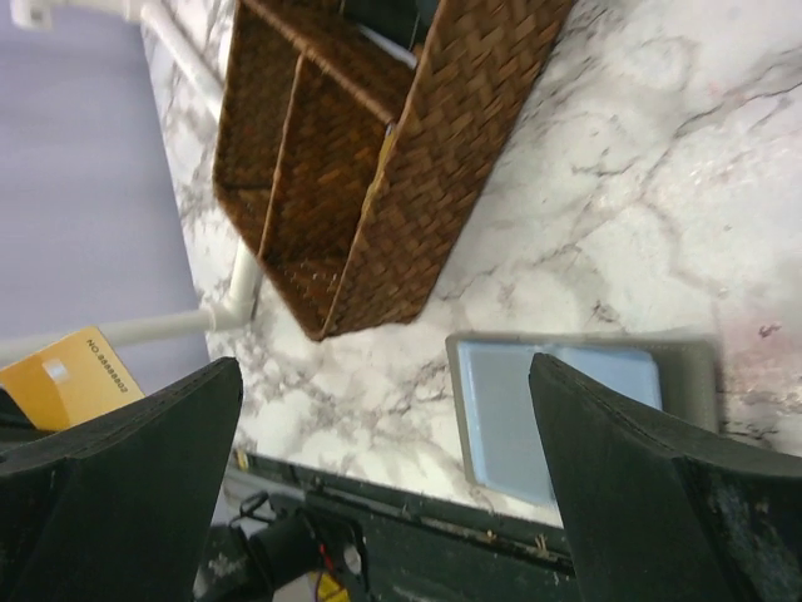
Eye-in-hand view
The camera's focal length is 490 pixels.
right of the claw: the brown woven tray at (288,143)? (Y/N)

N

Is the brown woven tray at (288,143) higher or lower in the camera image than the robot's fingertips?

The brown woven tray at (288,143) is higher in the camera image.

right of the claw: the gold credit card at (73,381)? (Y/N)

N

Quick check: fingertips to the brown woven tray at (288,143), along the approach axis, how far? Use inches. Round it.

The brown woven tray at (288,143) is 7 in ahead.

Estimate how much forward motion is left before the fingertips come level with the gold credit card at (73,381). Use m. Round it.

About 0.02 m, forward only.

